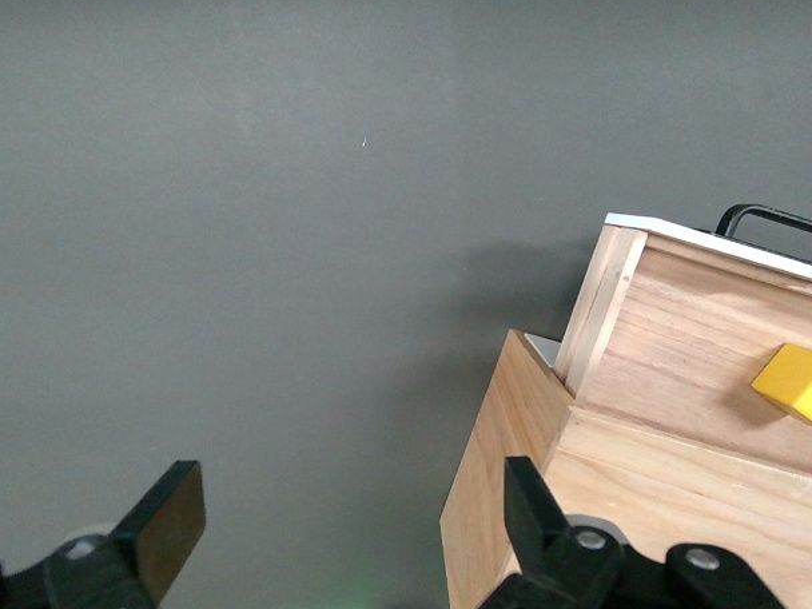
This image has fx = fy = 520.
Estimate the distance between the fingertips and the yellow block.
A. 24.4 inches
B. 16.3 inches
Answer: B.
